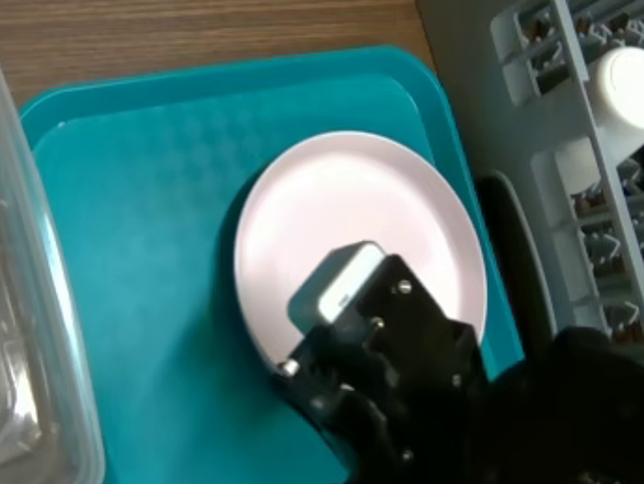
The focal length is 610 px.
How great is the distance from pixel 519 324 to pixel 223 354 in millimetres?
228

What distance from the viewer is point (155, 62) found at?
1.186ft

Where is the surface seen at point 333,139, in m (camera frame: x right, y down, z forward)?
(0.006, -0.063, 0.382)

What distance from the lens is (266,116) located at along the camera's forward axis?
387 millimetres

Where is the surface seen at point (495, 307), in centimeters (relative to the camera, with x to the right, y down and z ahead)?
(12.2, 4.7, 43.9)

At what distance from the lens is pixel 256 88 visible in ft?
1.27

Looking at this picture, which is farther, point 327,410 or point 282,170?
point 282,170

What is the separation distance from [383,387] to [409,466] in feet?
0.13

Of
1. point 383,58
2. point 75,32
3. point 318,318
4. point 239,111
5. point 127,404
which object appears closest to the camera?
point 318,318

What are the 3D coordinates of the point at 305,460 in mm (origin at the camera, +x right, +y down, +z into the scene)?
(-10, 131, 356)

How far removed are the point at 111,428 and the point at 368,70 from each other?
0.29 m

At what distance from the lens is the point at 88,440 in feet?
0.69

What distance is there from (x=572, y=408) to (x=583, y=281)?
0.879 feet

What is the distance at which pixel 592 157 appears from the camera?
0.40m

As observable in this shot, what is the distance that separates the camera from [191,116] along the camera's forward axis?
1.190 ft

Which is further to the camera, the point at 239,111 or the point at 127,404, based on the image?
the point at 239,111

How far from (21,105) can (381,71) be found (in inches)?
9.35

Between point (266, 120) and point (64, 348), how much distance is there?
216mm

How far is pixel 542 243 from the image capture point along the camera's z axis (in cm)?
42.7

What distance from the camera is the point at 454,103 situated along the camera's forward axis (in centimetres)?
46.0

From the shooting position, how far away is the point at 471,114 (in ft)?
1.48

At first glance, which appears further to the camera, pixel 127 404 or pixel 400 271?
pixel 127 404

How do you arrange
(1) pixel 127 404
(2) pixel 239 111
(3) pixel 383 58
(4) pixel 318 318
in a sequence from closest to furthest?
(4) pixel 318 318 < (1) pixel 127 404 < (2) pixel 239 111 < (3) pixel 383 58
